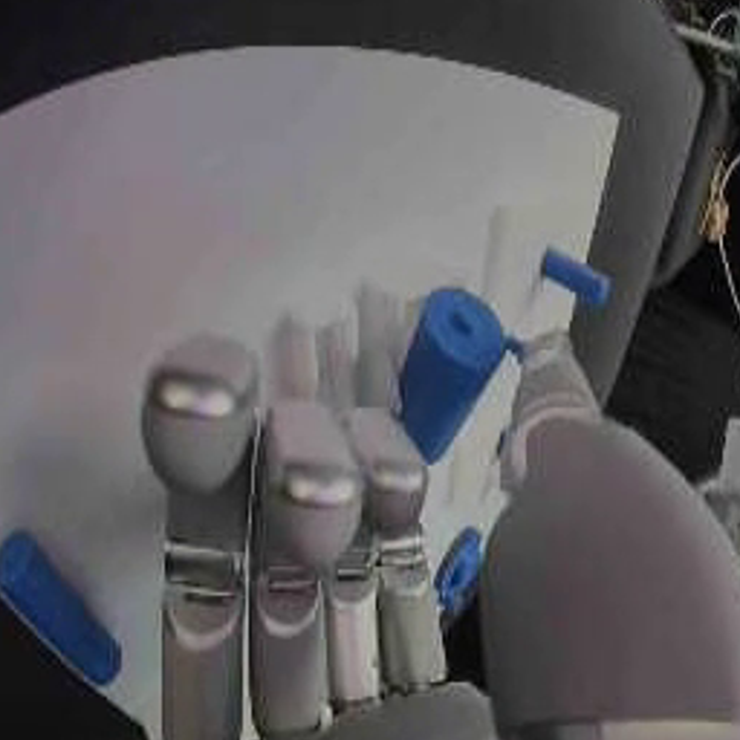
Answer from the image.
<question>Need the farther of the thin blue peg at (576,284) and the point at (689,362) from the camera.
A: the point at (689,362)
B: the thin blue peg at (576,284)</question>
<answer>A</answer>
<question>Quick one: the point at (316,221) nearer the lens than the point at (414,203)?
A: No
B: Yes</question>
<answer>B</answer>
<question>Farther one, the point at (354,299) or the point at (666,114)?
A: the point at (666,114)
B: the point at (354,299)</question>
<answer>A</answer>
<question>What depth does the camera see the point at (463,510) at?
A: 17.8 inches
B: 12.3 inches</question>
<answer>B</answer>
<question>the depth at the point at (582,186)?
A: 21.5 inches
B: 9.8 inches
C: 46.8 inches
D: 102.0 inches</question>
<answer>B</answer>
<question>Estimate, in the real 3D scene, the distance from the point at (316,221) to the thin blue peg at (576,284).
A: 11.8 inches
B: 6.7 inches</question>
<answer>B</answer>
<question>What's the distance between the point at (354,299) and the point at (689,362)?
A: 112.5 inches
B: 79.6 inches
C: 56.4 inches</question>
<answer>B</answer>
